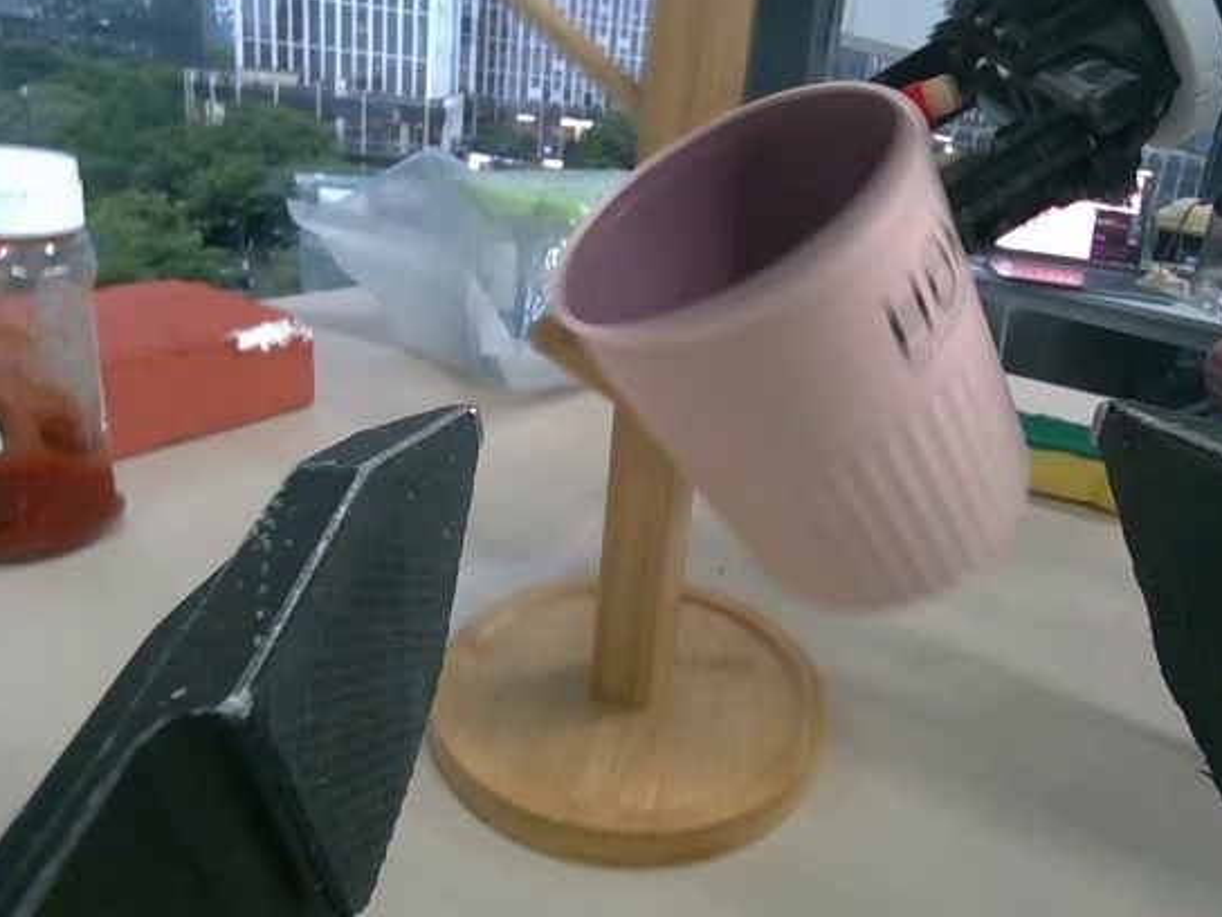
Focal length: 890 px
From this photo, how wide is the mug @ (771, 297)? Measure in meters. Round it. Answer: My estimate is 0.07 meters.
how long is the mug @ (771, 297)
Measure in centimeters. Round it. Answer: Estimated 12 centimeters.
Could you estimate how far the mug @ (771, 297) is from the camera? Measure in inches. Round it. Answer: The mug @ (771, 297) sits about 6 inches away.
